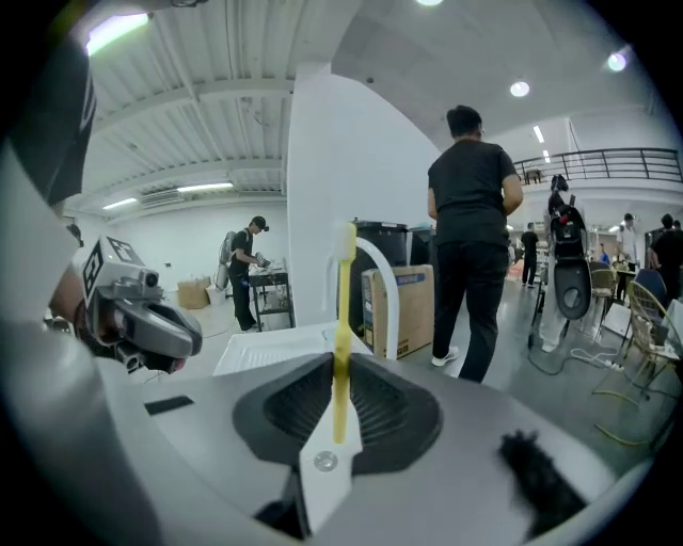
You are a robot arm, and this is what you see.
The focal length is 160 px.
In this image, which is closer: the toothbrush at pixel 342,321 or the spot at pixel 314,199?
The toothbrush at pixel 342,321.
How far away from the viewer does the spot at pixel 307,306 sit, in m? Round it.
Roughly 0.80 metres.
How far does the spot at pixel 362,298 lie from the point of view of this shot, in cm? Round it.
Roughly 105 centimetres.
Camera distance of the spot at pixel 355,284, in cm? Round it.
Roughly 105 centimetres.
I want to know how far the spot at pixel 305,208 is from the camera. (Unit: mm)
Roughly 733 millimetres.
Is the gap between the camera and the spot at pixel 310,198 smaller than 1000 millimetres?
Yes.
